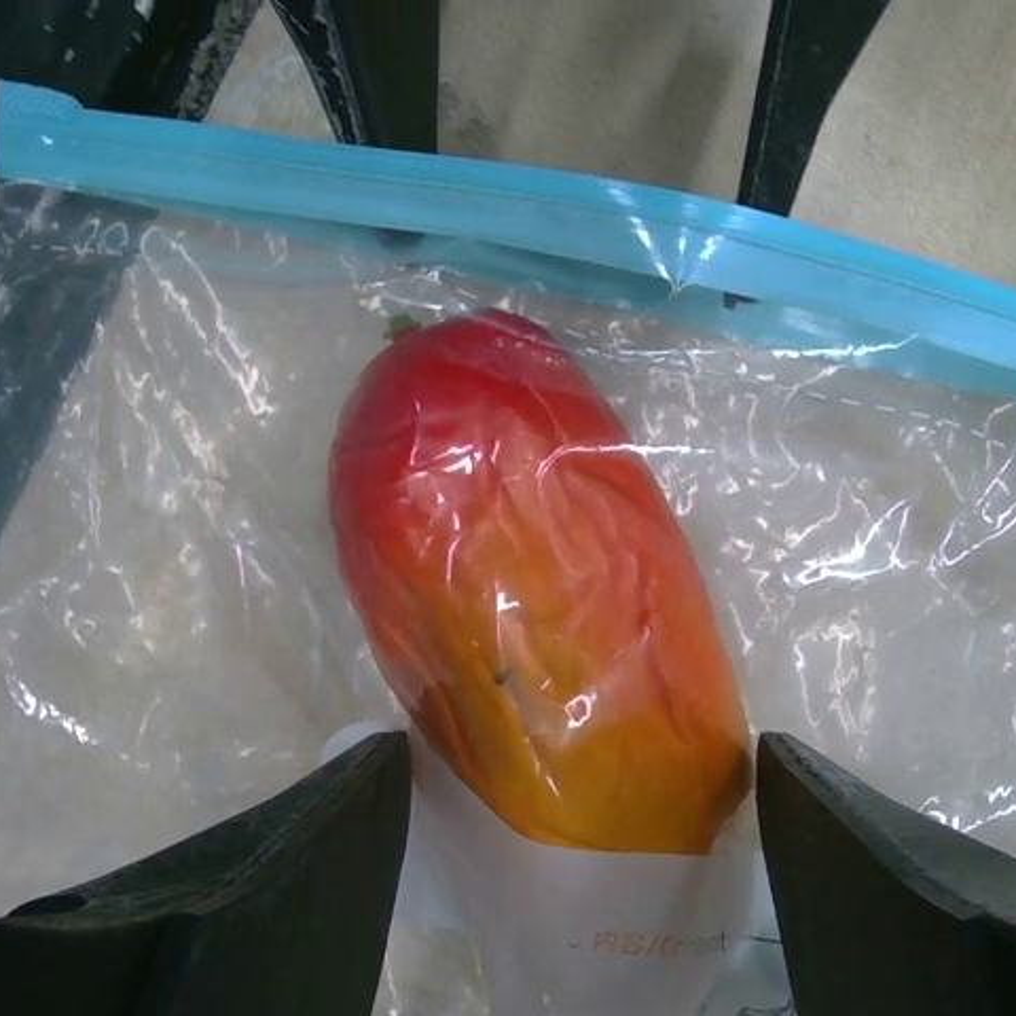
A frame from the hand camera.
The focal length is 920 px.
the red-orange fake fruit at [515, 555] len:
9 centimetres.
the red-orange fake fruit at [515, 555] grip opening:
5 centimetres.
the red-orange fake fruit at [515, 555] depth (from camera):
13 centimetres.
